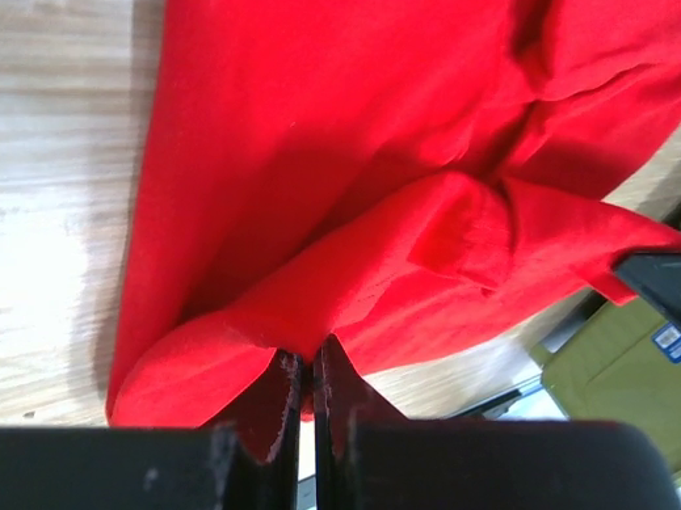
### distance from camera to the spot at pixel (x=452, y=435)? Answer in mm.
~33mm

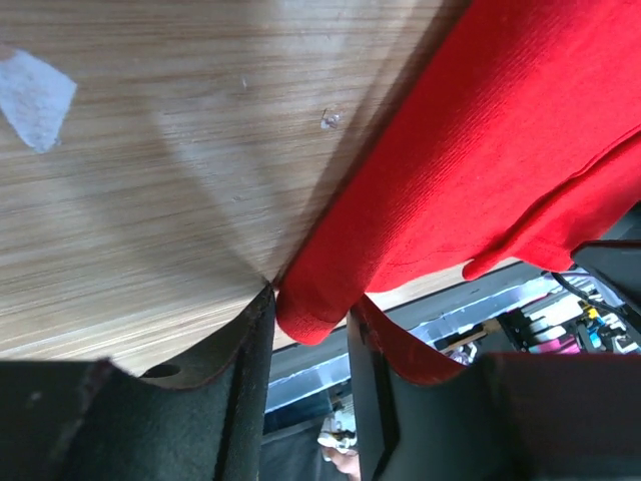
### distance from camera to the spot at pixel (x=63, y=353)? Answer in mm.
~126mm

